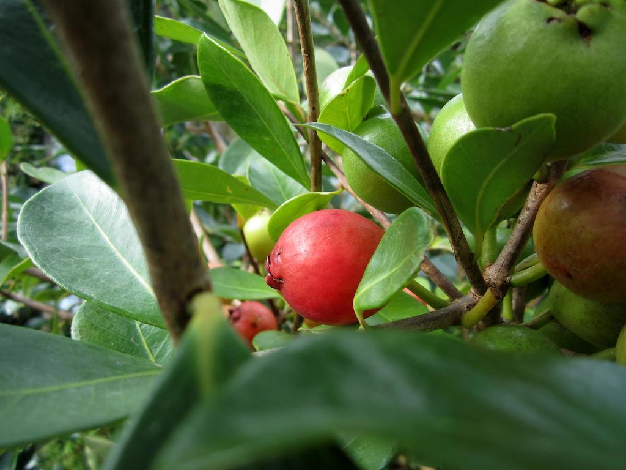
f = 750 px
For a two-finger grasp, how wide is the ripening fruit with blush @ 323,264?
[A] 55 mm [B] 9 mm [C] 30 mm [D] 16 mm
Answer: C
The unripe green fruit @ 369,177 — depth?
[A] 304 mm [B] 615 mm [C] 214 mm [D] 432 mm
Answer: C
Ignore everything else; how wide is the fruit stem @ 427,295?
Answer: 3 mm
How wide must the gripper open to fit around the unripe green fruit @ 369,177?
[A] 27 mm [B] 13 mm
Answer: A
Report the longest visible dimension of the fruit stem @ 427,295.
Answer: 12 mm
How far is it from the brown branch @ 522,231 over to the ripening fruit with blush @ 323,264?
[A] 53 mm [B] 30 mm
Answer: A
The green leaf @ 88,245: how wide?
Answer: 28 mm
